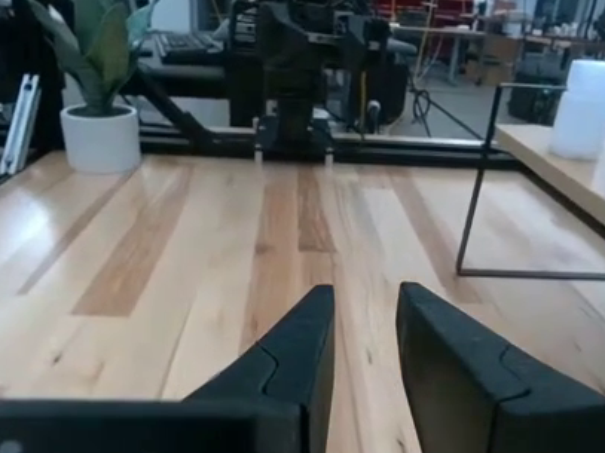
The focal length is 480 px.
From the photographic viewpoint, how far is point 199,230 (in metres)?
0.482

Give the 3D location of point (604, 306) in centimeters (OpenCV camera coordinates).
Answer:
(25.6, 6.8, 39.5)

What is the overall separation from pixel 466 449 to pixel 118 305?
0.337 m

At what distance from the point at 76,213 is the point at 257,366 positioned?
19.78 inches

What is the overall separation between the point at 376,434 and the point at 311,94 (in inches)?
20.97

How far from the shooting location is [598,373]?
321mm

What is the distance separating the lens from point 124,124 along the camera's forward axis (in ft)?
2.213

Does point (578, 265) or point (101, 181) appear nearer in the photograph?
point (578, 265)

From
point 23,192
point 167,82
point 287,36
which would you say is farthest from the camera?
point 167,82

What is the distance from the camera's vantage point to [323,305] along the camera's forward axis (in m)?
0.092

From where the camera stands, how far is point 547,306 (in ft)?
1.282

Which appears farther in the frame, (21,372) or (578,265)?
(578,265)

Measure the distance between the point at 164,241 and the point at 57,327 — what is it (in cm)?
13.9

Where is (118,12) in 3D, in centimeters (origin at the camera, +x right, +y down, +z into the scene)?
(-24.6, -28.6, 64.5)

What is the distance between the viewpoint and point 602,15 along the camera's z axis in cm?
310.5

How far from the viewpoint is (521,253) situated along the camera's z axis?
0.474m

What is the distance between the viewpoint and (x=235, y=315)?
0.361 m

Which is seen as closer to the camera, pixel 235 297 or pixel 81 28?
pixel 235 297

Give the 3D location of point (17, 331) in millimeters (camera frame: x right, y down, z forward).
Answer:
(-194, 72, 332)

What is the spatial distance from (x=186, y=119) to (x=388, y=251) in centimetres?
47.6

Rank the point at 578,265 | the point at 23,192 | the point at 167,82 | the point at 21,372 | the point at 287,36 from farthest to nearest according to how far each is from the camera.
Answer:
the point at 167,82, the point at 23,192, the point at 287,36, the point at 578,265, the point at 21,372

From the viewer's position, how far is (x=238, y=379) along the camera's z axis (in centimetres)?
6.4

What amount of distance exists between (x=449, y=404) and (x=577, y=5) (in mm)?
4108
